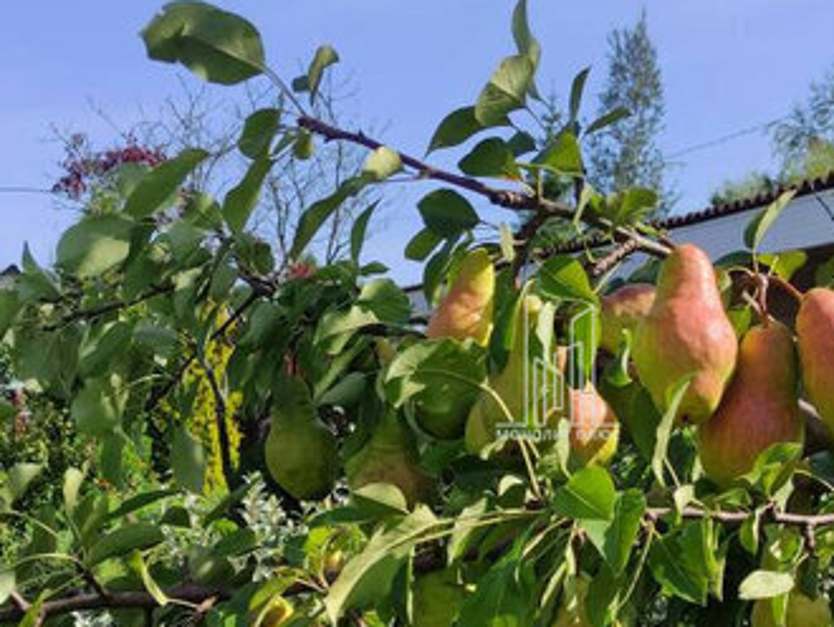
depth from camera for the point at (693, 340)
Roughly is fine.
Answer: It's 38 in away.
Tell me how far into the scene the cluster of pears at (761, 367) sits, measured from the camera. Roughly is fine.
Answer: The cluster of pears at (761, 367) sits about 40 in away.
Give me the direct distance from the cluster of pears at (761, 367) to the point at (413, 453). Roughly is fine.
Answer: Somewhere around 10 in.
What distance separates the ripe pear at (686, 337) from the camera? Roughly is fine.
Answer: Maybe 38 in.
Which is closer: the point at (185, 256), the point at (698, 329)?
Answer: The point at (698, 329).
What's the depth to the point at (413, 453)? Roughly is fine.
Answer: Roughly 45 in.
